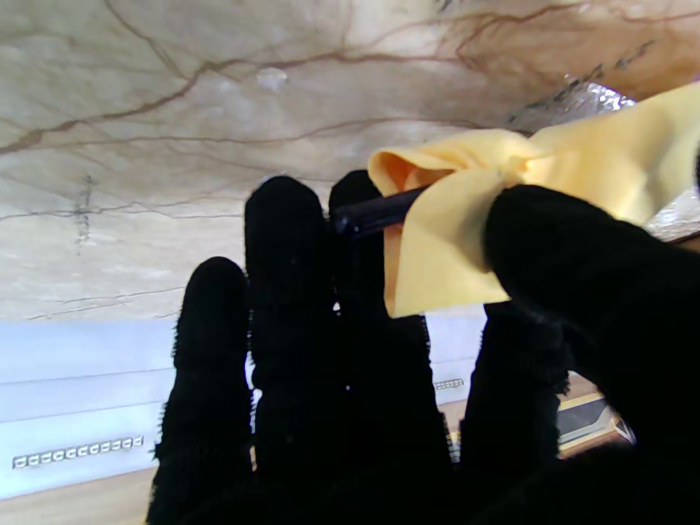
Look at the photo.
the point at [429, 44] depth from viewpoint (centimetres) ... 10.2
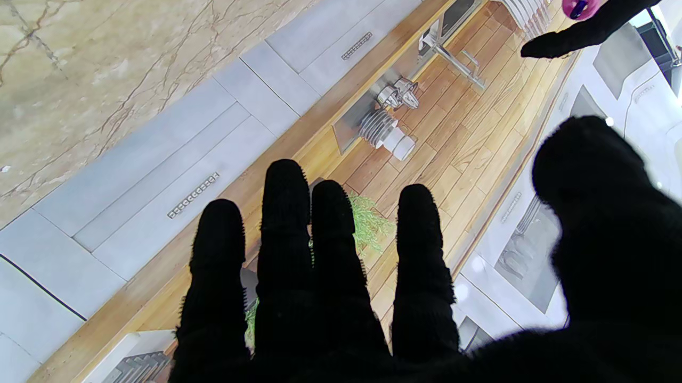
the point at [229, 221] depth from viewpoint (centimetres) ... 11.5
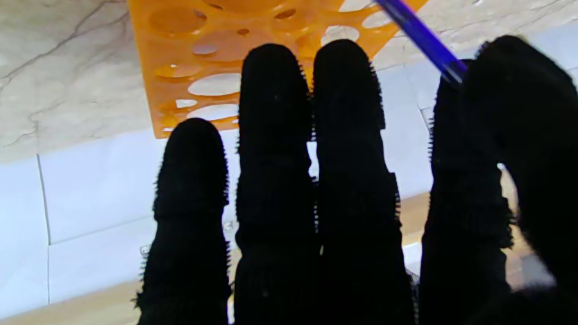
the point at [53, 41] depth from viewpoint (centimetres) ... 21.0
